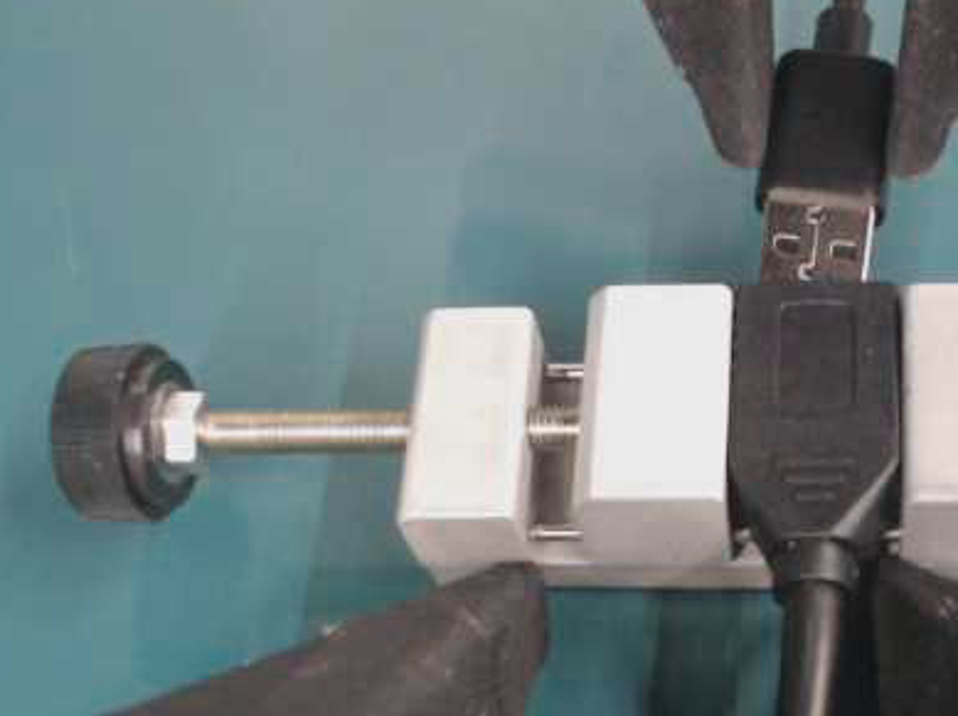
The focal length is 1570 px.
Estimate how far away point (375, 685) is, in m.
0.103
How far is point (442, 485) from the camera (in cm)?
14.3
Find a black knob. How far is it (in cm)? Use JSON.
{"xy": [109, 471], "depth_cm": 14.7}
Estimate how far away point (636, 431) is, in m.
0.138
